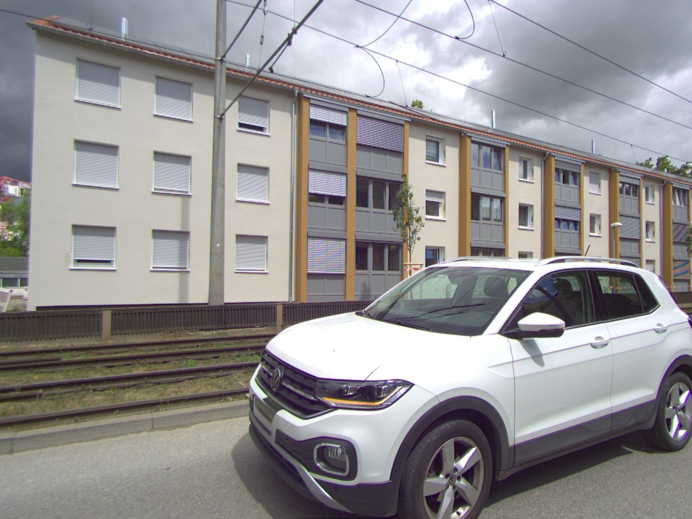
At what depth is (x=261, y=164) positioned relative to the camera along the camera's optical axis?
55.7 ft

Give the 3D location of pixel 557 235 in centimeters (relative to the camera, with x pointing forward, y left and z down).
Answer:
(2520, -1248, -140)

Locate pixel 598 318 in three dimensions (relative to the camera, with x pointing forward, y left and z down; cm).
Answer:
(321, -190, 42)

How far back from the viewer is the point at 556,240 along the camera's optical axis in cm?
2523

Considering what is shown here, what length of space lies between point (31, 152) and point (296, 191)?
8.77 m

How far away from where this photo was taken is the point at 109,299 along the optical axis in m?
14.2

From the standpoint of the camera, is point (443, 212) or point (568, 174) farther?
point (568, 174)

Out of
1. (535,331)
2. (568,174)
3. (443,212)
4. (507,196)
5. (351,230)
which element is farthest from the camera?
(568,174)

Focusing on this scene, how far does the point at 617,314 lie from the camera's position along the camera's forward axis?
3393 millimetres

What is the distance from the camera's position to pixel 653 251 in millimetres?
31434

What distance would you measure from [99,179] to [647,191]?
35.2 m

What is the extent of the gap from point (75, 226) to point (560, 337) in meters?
15.2

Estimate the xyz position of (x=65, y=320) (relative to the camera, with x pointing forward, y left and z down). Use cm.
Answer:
(894, 590, 123)

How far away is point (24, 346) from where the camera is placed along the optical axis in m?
8.29

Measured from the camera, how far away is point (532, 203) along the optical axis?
2481cm

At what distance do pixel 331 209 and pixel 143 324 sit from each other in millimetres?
9731

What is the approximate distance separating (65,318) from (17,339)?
0.90 m

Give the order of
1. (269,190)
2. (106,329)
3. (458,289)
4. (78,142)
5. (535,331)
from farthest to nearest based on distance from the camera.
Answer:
(269,190)
(78,142)
(106,329)
(458,289)
(535,331)

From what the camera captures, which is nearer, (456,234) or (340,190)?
(340,190)

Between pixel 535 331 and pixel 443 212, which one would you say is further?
pixel 443 212

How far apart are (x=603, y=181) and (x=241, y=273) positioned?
2499cm

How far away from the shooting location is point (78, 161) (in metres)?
14.0

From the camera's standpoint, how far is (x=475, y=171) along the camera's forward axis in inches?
867
